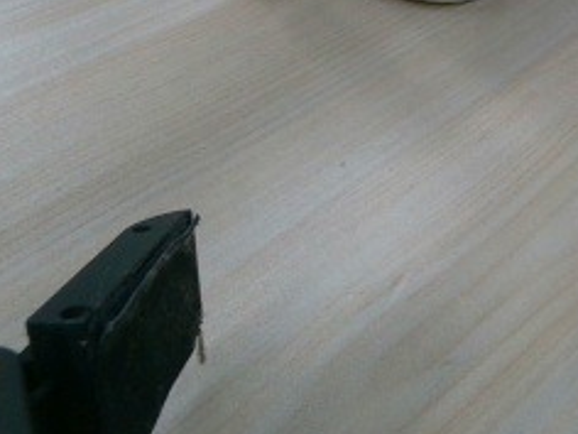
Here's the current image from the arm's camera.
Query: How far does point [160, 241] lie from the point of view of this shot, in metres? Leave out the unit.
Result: 0.086
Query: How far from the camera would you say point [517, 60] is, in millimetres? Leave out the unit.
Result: 176
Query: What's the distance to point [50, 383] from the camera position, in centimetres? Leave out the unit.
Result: 6.7
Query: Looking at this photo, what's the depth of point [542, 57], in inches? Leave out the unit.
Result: 7.0
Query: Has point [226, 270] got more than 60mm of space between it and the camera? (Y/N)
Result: Y.
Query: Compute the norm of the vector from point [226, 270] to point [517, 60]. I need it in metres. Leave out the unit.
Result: 0.124
